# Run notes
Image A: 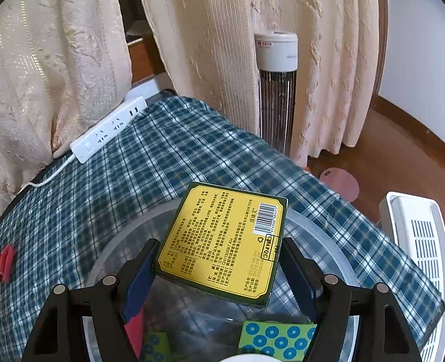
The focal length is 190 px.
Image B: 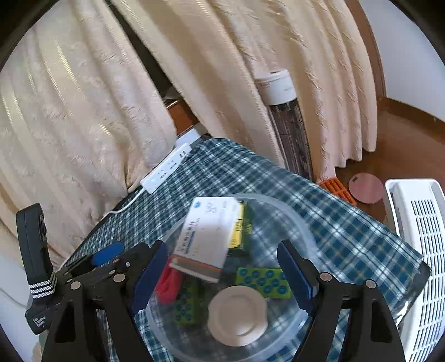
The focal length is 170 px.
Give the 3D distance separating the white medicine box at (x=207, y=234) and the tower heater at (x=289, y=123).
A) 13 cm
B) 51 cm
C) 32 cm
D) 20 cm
B
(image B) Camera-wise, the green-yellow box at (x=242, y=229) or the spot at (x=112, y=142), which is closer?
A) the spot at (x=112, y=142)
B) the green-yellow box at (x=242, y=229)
B
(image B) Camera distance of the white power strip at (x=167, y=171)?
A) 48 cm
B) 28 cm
A
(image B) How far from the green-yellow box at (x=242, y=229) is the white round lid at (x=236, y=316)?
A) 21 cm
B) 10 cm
B
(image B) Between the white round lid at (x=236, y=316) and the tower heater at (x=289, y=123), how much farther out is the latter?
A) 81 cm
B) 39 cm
B
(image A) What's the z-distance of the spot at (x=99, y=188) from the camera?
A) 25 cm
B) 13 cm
A
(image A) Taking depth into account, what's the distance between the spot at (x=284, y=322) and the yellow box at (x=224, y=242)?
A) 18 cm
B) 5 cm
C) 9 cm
C
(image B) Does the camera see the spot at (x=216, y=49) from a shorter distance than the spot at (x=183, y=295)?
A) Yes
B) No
B
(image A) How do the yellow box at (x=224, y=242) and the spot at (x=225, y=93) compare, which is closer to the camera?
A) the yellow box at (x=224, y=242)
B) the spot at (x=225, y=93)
A
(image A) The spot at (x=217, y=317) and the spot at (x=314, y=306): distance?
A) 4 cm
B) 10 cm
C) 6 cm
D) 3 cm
B
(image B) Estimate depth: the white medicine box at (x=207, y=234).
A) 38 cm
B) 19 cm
B
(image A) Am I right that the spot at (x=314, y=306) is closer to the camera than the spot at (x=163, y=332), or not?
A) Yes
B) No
A
